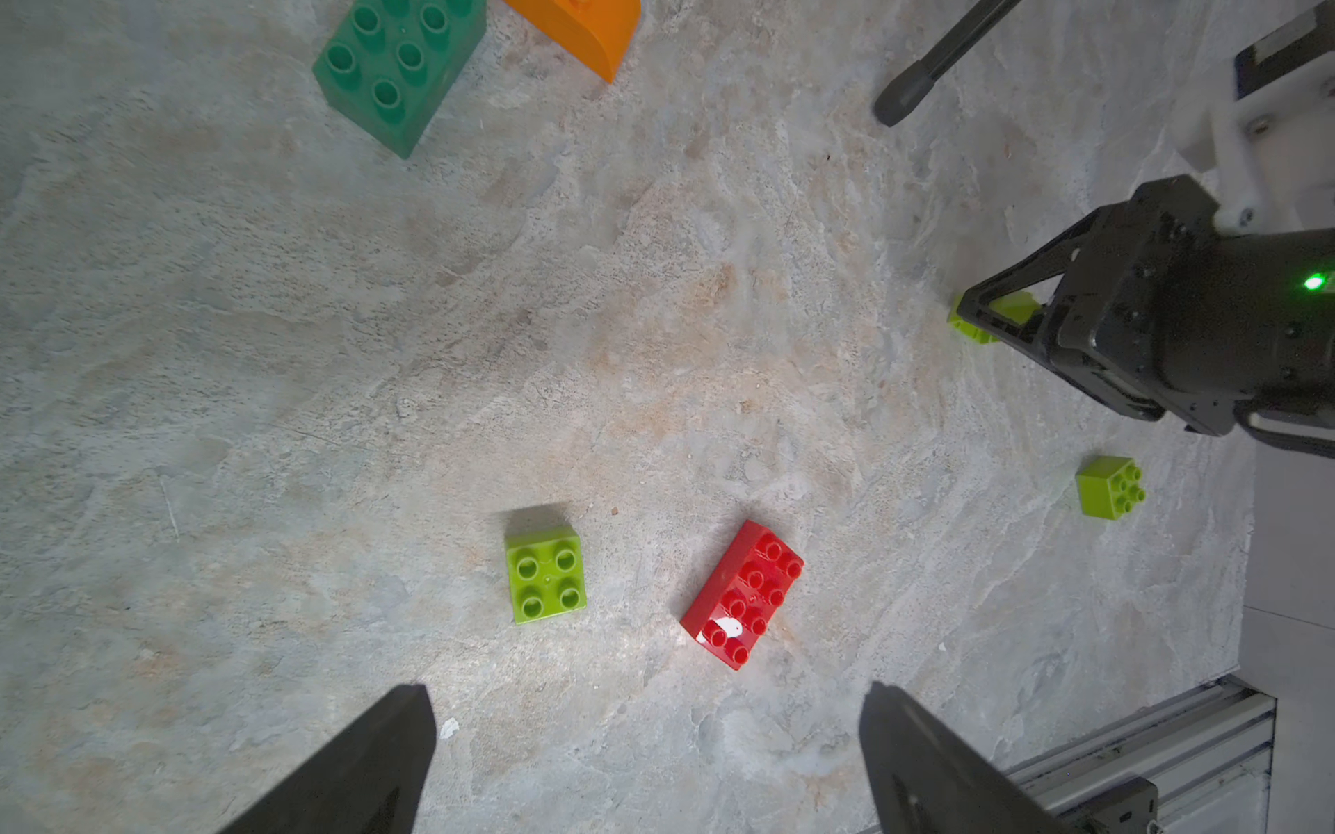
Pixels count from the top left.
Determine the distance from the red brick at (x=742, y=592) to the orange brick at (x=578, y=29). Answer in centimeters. About 24.2 cm, straight-line.
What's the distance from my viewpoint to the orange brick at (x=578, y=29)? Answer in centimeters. I'd estimate 18.9 cm.
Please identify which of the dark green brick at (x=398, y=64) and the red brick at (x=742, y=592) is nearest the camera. The dark green brick is nearer the lens.
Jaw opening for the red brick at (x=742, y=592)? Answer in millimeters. 36 mm wide.
